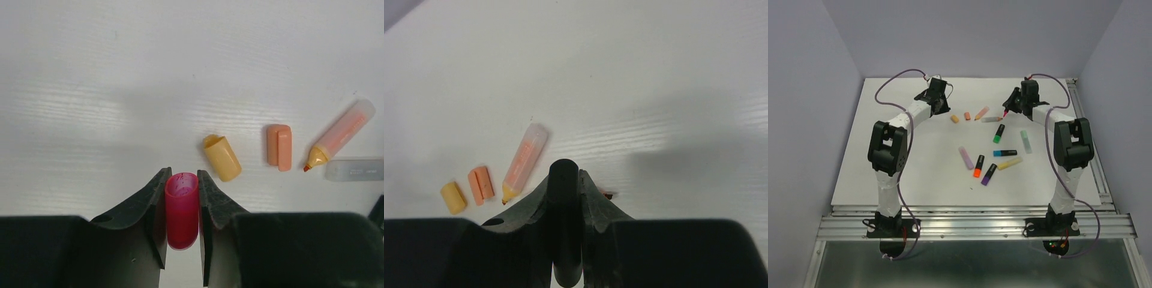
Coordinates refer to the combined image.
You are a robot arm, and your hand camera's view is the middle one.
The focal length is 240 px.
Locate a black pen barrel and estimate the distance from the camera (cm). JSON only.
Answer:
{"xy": [565, 231], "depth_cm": 9.5}

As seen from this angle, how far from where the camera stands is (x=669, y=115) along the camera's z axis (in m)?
0.175

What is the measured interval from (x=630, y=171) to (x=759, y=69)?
0.109 meters

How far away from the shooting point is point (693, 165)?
0.169 meters

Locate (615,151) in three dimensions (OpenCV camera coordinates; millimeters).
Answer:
(32, 5, 199)

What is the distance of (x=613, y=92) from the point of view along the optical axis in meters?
0.195

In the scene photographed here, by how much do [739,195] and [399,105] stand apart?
0.480 metres

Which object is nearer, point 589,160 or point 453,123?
point 589,160

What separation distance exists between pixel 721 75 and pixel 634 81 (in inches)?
2.33

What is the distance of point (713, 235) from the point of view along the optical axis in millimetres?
32

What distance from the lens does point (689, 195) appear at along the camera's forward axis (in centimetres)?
17.2

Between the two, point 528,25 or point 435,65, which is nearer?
point 528,25

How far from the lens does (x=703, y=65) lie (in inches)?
6.31

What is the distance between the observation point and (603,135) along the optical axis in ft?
0.667

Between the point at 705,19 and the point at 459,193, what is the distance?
32.3cm

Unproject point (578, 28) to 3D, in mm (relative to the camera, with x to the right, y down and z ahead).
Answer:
(1, -103, 206)

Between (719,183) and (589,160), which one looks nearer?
(719,183)

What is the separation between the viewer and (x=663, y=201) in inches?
7.18
